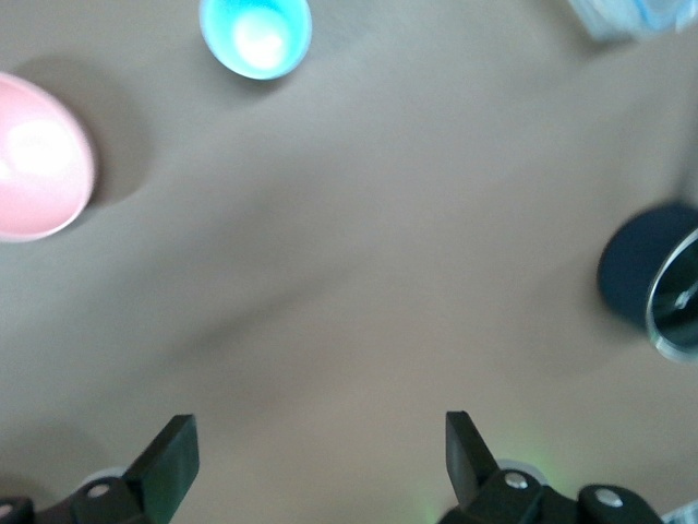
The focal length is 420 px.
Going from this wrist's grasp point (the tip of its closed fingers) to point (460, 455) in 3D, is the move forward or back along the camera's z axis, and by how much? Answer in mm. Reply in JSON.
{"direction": "back", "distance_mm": 36}

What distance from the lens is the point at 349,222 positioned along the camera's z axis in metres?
0.454

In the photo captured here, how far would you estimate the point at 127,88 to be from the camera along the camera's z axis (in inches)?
15.05

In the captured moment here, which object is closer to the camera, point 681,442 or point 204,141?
point 204,141

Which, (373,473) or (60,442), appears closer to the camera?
(60,442)

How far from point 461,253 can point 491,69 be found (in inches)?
7.65

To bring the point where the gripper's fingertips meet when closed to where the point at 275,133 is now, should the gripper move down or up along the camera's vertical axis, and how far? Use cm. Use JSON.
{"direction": "up", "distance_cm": 18.7}

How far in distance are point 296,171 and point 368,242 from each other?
10.8 cm

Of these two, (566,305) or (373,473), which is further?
(373,473)

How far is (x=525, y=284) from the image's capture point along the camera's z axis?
0.510 meters

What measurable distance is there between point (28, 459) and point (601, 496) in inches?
25.02

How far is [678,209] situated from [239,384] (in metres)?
0.550

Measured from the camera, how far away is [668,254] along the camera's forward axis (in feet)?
1.405

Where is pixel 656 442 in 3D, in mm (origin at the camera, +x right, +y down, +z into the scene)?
(465, 273, 639)

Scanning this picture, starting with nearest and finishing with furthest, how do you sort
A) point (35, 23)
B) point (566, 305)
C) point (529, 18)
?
point (35, 23) < point (529, 18) < point (566, 305)

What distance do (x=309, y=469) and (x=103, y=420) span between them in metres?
0.266

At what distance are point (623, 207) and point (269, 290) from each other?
0.421 m

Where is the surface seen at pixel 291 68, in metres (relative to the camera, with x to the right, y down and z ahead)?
(-0.051, -0.168, 0.361)

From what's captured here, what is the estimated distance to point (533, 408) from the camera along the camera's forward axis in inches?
22.93

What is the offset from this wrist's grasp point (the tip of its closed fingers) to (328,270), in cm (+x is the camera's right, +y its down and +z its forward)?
(-1.5, -5.3, 30.6)

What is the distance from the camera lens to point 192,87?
1.277ft

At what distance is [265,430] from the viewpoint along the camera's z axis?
1.760 feet

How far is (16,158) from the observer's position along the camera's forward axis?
14.91 inches

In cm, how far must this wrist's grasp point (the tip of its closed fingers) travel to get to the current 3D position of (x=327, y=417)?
40.2

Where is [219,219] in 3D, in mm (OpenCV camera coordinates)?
(-136, -45, 436)

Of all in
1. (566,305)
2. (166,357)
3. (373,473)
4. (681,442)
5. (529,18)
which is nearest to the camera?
(529,18)

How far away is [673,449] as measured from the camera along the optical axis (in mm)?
649
